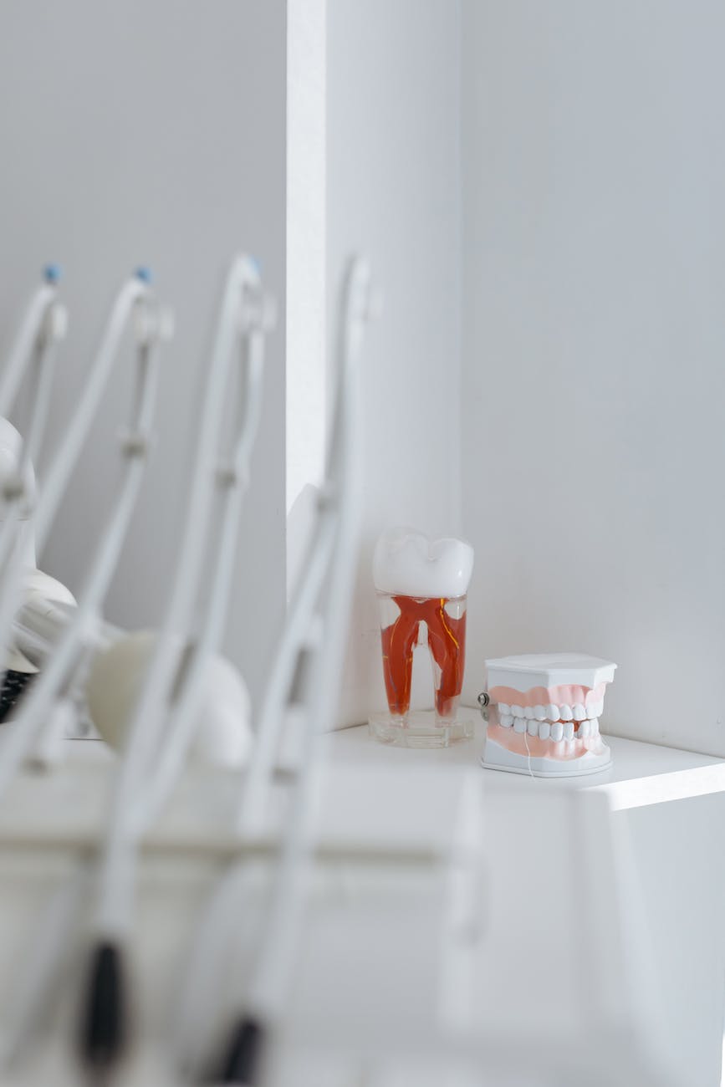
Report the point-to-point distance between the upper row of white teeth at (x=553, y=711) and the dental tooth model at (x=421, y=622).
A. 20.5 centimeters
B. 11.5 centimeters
B

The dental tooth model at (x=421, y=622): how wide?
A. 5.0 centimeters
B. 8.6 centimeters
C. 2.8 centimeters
A

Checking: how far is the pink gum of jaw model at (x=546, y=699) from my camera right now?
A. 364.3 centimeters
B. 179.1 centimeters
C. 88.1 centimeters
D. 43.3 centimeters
C

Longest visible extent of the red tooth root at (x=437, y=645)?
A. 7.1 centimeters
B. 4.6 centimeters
A

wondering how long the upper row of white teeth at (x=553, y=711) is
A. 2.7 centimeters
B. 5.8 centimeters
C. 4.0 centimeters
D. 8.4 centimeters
B

